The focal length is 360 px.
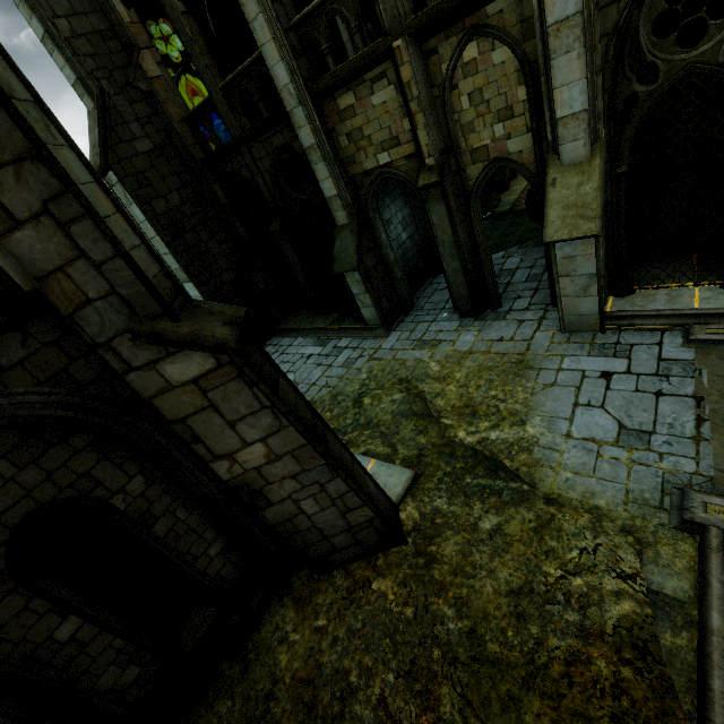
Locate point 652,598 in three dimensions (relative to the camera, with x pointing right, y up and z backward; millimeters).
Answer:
(3444, -2813, -4297)

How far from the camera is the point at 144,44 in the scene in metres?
11.2

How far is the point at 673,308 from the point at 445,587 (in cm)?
708

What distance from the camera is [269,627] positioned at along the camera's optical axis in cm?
540

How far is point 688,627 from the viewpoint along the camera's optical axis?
4.01m

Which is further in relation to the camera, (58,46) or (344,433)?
(58,46)

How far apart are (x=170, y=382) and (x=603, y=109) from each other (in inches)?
326

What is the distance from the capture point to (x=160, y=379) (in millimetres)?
3643

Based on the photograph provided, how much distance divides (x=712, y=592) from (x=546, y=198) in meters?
6.51

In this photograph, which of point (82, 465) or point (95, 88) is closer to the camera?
point (82, 465)

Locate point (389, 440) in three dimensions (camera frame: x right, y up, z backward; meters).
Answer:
(0.60, -1.70, -7.84)

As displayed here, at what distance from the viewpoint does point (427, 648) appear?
4.47 m

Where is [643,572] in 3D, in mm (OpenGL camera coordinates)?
(3510, -2634, -4520)

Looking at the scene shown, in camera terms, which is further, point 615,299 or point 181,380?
point 615,299

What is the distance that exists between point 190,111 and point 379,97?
7.01m

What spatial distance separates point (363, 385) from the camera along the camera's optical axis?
33.0 ft

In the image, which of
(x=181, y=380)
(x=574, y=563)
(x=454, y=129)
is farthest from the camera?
(x=454, y=129)

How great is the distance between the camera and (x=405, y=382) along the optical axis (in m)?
9.34

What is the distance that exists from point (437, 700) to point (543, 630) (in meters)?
1.44

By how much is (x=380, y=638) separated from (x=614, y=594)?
9.63 ft

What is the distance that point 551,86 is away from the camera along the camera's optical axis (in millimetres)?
6262

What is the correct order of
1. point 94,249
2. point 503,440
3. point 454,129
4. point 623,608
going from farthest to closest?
point 454,129, point 503,440, point 623,608, point 94,249

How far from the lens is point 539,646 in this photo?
4.11m
